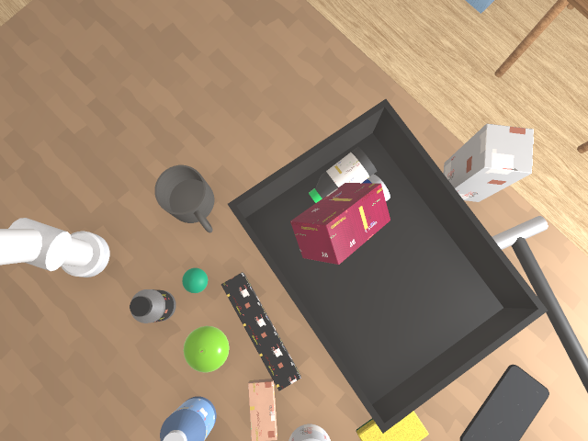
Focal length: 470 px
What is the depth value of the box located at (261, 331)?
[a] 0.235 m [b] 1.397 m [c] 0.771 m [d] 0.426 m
[c] 0.771 m
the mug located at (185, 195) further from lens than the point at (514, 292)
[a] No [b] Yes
[b] Yes
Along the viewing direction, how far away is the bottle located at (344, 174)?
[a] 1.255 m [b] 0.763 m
[b] 0.763 m
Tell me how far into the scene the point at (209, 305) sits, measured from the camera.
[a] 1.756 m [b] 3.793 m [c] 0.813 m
[c] 0.813 m
